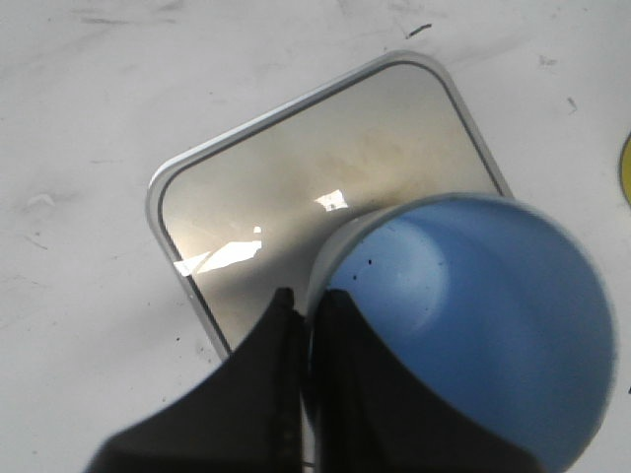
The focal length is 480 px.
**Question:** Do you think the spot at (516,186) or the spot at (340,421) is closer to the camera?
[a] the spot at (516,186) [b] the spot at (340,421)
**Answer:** b

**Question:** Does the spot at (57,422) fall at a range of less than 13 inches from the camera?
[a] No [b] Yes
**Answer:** b

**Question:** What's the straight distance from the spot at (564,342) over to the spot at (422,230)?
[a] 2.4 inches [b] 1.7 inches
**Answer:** a

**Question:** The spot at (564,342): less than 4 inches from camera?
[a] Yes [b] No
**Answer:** b

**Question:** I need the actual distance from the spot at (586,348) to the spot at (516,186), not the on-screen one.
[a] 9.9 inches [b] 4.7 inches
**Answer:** b

